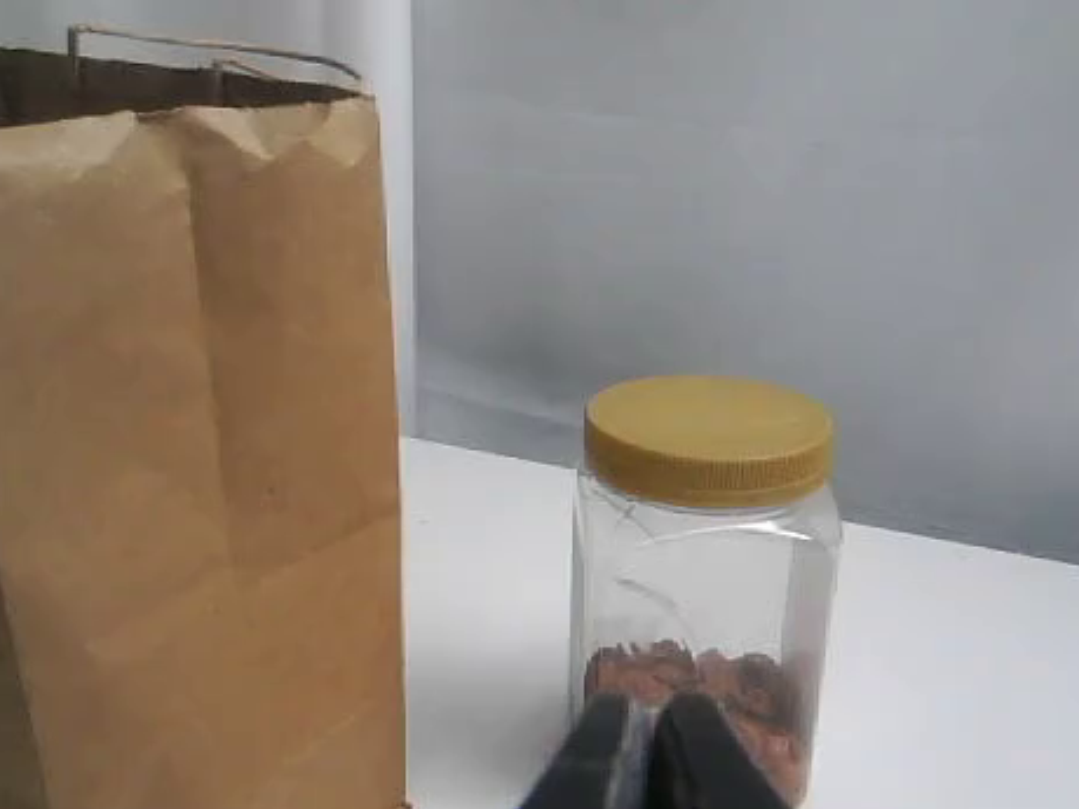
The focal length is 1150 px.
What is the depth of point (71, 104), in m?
0.424
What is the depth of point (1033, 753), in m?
0.518
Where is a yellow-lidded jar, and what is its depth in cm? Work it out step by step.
Location: (704, 587)
Edge pixels: (573, 571), (831, 601)
Size in pixels = sqrt((831 - 573)**2 + (601 - 571)**2) = 260 px
Real size ~ 9.7 cm
Depth = focal length * real size / size in pixels = 1150 * 9.7 / 260 = 42.9 cm
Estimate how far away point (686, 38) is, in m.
0.795
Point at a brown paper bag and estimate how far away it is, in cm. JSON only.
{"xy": [144, 542], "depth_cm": 31.0}
